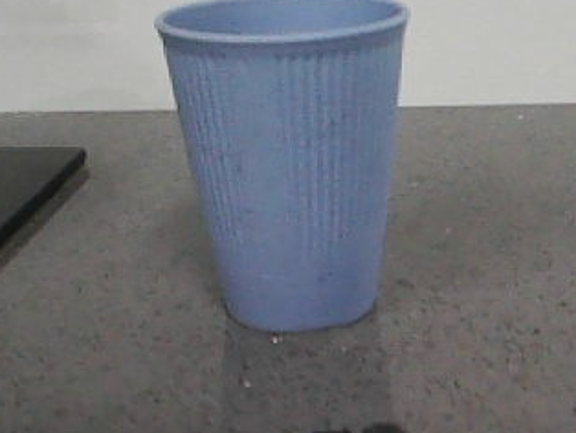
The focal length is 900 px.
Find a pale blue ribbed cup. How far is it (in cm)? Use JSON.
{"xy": [287, 160], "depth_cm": 27.0}
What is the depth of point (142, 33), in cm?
57.0
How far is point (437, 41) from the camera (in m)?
0.575
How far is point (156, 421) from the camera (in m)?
0.271
